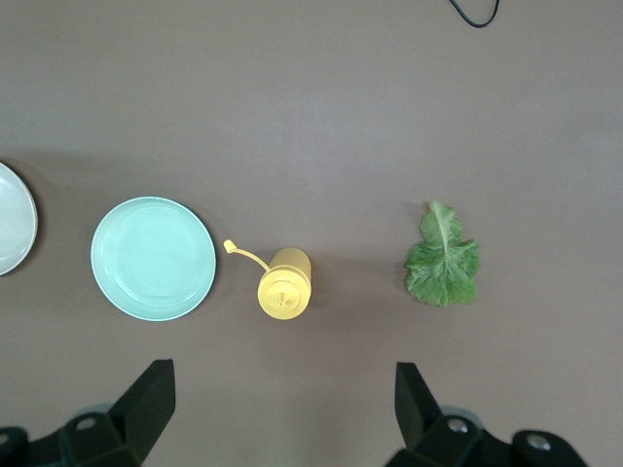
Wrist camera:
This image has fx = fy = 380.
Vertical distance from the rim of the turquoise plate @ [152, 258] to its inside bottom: 1.5 centimeters
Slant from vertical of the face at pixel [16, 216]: 83 deg
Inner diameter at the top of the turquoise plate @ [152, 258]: 18.3 centimeters
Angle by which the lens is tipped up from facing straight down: 7 deg
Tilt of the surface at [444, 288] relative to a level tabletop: 6 deg
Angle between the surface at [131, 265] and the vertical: 87 deg
